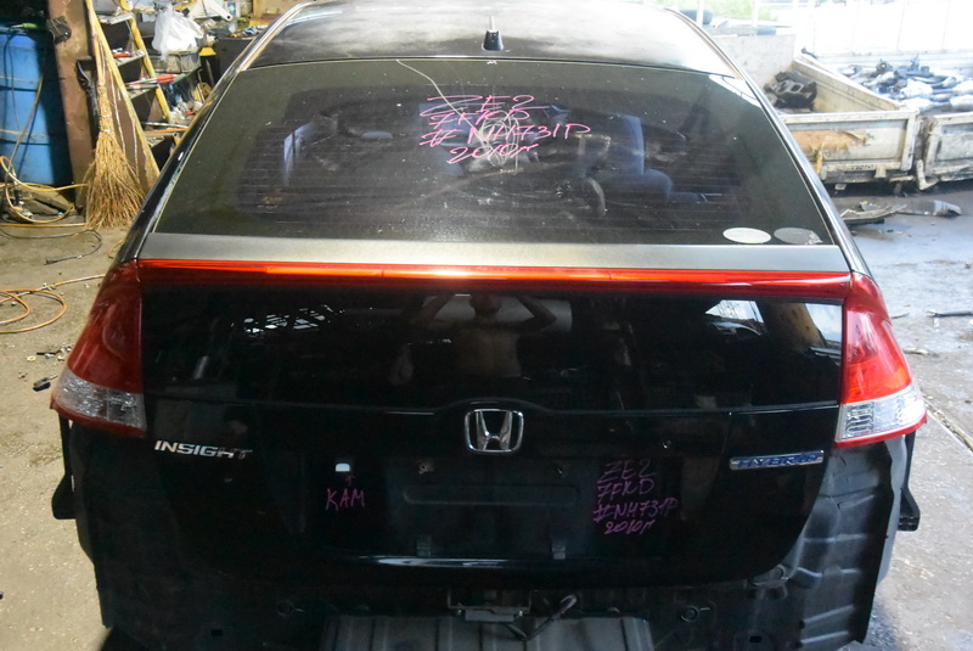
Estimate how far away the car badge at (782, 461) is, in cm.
153.0
